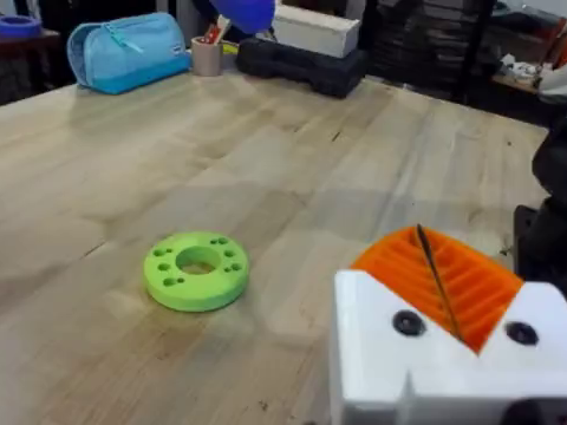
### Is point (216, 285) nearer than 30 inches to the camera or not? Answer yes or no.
yes

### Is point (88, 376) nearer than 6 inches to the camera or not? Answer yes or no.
no

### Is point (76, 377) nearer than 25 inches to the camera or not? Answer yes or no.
yes

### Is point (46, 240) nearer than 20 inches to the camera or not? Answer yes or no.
yes

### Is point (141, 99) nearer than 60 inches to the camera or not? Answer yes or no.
yes

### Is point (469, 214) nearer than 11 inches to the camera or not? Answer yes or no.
no

